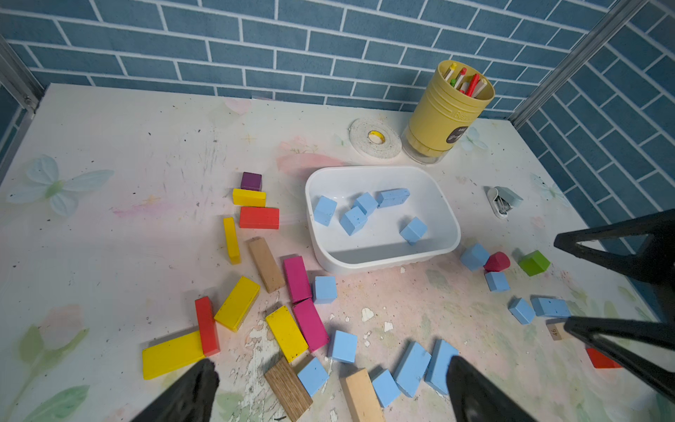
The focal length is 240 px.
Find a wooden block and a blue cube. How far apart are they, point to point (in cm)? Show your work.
Wooden block: at (291, 394), depth ≈ 27.1 cm
Blue cube: at (411, 370), depth ≈ 31.5 cm
Offset in the image plane ≈ 15.2 cm
Depth offset = 31.5 − 27.1 = 4.4 cm
Straight-line distance = √(offset in the image plane² + depth offset²) = √(15.2² + 4.4²) = 15.8 cm
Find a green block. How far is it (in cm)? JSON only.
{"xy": [535, 264], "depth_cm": 43.9}
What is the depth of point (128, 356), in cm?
26.6
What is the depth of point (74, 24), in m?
0.351
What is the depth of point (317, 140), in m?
0.491
